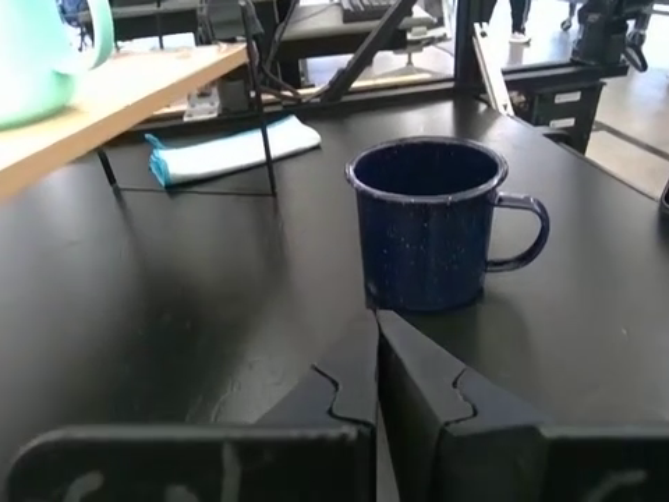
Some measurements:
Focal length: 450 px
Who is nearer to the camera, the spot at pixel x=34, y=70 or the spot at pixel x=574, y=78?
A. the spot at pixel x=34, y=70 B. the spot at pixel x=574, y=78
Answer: A.
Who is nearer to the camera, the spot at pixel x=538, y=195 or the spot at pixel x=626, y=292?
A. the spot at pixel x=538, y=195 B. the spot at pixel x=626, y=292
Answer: B.
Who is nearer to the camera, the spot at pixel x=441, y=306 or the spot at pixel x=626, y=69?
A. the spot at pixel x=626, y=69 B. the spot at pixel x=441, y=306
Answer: B.
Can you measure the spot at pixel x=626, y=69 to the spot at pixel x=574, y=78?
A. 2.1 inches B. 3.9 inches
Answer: B.
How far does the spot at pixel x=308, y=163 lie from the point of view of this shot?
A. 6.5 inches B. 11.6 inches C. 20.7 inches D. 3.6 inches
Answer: C.
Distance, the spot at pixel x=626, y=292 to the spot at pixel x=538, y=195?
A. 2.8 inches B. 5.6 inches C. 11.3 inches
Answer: B.
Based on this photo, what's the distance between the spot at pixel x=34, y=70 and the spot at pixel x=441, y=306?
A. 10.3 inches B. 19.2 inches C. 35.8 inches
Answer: A.
